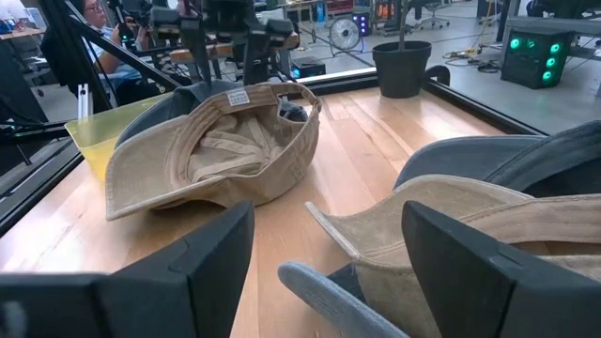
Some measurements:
How far away along the pointing direction is the beige hat at [520, 219] from the gripper fingertips in inches? 3.6 inches
quick check: the beige hat at [520, 219] left or right of the tool tip Right
Sideways adjustment for the tan hat at [226, 155] in inches? Left: 4.3 inches
Looking at the gripper, is the grey cloth at [176, 106] off to its left or its right? Left
Along the gripper's pointing direction, how far is the fingertip plane from the grey cloth at [176, 106] in inches? 14.1 inches
The tan hat at [226, 155]: still ahead of the fingertips after they advance 18 inches in the direction they face? No
Using the camera on my hand, how far up or down is the beige hat at [520, 219] from where I point in inches? Down: 2.1 inches
